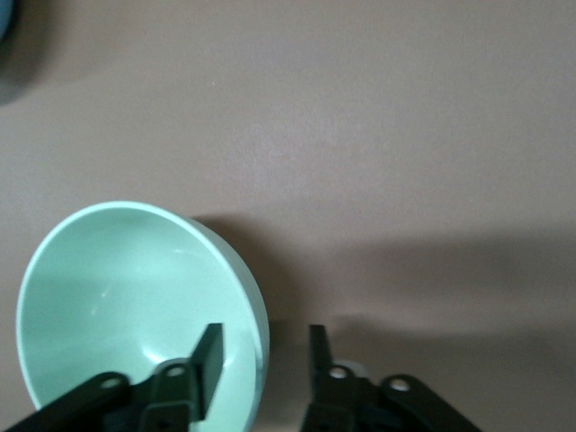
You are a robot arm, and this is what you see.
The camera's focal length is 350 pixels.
Depth reading at the green bowl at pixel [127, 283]? Use meters. Use a full sentence.
By my estimate, the green bowl is 0.202 meters from the camera.

Does the green bowl sit on the left-hand side of the gripper in this picture? (yes/no)
yes

